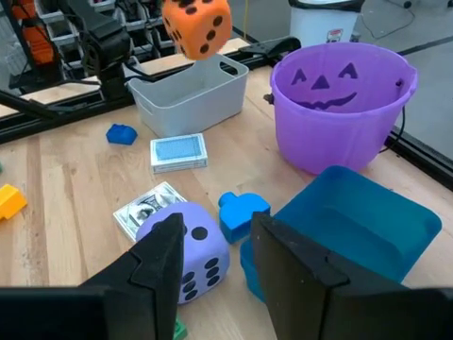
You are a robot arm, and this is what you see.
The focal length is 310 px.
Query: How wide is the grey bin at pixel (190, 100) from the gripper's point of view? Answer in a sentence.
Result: My estimate is 203 millimetres.
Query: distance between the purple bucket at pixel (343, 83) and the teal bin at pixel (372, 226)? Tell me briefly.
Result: Roughly 236 millimetres in a straight line.
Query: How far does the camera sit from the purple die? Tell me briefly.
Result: Around 302 millimetres.
